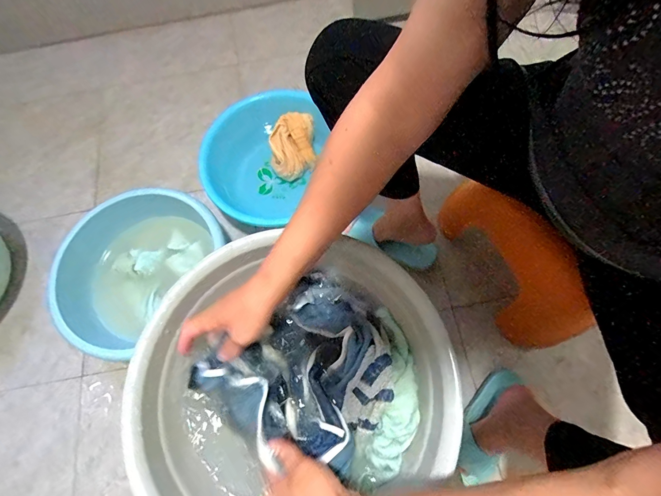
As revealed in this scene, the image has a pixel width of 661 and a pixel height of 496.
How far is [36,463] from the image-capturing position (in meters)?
0.629

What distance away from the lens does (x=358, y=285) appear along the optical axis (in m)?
0.427

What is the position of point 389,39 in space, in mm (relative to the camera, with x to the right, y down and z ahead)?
(75, -265, 431)

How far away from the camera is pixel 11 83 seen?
2.862 ft

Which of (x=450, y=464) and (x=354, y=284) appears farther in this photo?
(x=354, y=284)

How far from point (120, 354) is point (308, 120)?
0.613m

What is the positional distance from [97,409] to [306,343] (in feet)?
1.757

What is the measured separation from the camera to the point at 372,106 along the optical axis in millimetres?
292

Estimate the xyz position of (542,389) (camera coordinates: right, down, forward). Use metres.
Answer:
(0.404, 0.269, 0.646)

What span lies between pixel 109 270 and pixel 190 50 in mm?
675

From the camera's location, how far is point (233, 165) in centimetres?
78.0

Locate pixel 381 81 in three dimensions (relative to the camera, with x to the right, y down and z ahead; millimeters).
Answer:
(43, -141, 287)

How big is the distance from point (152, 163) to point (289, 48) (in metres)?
0.570

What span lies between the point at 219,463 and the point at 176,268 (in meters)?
0.438

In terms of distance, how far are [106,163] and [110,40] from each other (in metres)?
0.387

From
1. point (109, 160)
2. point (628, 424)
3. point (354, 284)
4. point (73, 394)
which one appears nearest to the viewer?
point (354, 284)

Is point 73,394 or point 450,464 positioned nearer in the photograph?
point 450,464

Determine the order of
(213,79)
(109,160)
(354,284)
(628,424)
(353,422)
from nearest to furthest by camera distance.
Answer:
(353,422) < (354,284) < (628,424) < (109,160) < (213,79)

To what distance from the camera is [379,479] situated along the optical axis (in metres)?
0.360

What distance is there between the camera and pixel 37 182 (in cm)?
82.3

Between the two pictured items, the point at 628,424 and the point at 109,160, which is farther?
the point at 109,160

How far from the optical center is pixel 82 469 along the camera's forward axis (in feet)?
2.058

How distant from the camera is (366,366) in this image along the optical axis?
1.176 feet
